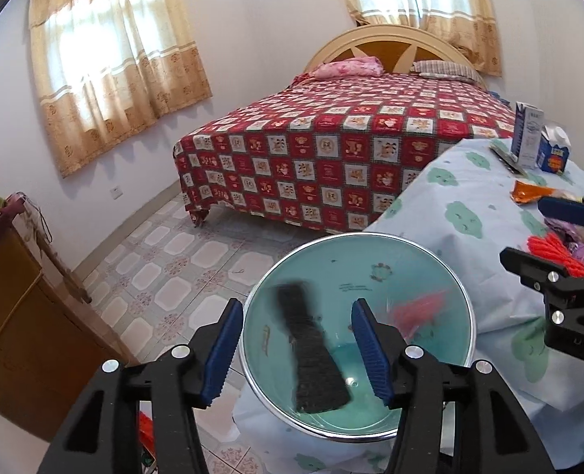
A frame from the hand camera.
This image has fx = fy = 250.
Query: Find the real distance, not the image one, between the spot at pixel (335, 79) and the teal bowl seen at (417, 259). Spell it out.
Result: Two thousand one hundred seventy-nine millimetres.
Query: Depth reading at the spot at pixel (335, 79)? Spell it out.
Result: One thousand eight hundred eighty-five millimetres.
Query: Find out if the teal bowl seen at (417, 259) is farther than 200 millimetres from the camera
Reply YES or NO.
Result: YES.
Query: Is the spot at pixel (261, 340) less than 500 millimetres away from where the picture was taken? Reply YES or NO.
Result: YES.
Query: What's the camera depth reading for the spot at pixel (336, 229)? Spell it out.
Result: Nine hundred eighty-six millimetres.
